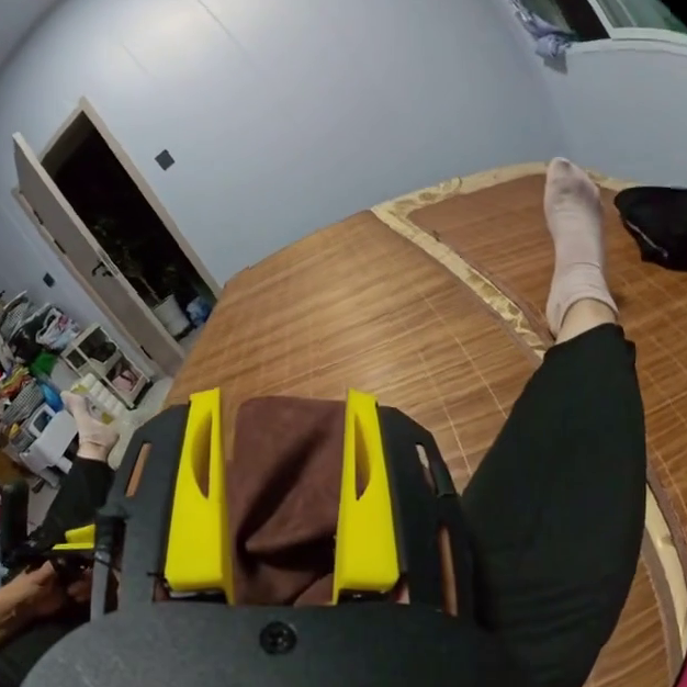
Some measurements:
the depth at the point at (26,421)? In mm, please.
about 1841 millimeters

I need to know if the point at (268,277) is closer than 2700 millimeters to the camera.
yes

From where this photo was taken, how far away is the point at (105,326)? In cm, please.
about 263.7 centimeters

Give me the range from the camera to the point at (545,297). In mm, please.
about 549 millimeters

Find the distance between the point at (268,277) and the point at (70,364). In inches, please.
about 101.8 inches

